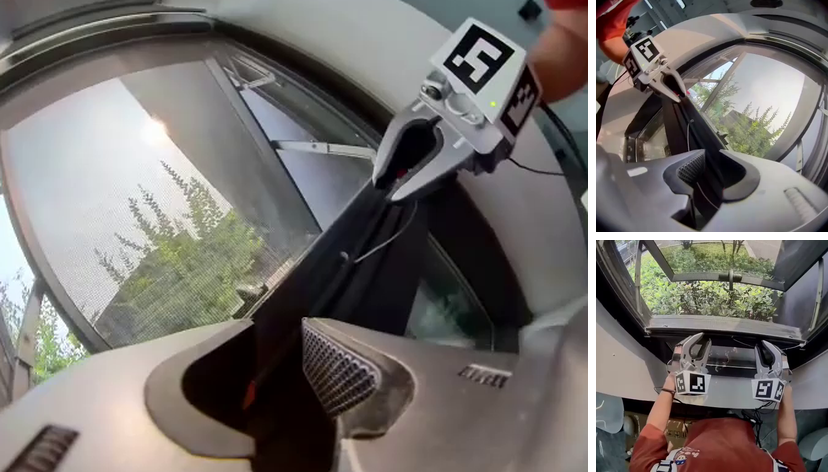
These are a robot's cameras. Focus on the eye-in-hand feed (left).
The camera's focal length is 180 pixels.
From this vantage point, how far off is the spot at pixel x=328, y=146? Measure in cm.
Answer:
45.4
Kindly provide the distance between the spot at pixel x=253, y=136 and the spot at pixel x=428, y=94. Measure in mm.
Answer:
520
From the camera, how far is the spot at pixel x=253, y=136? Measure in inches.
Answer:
21.5
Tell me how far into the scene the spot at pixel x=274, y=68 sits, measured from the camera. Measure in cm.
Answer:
37.1
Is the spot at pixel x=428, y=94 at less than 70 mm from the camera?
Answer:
No
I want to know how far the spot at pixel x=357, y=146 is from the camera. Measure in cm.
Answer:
41.0
